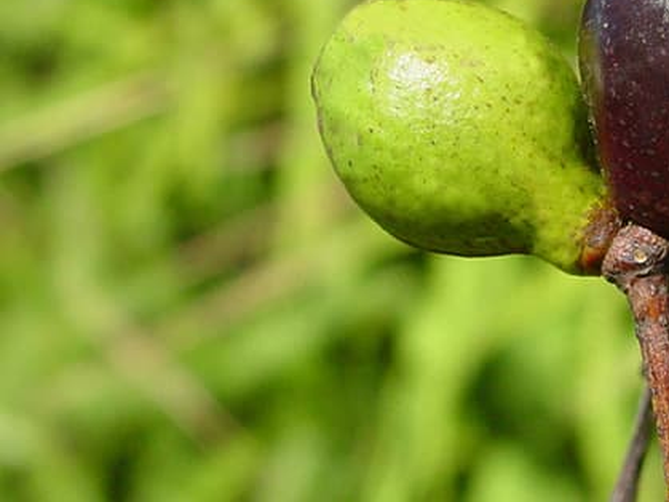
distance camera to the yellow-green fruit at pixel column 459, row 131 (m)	0.130
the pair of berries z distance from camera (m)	0.126
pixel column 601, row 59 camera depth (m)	0.129
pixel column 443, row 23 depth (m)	0.132
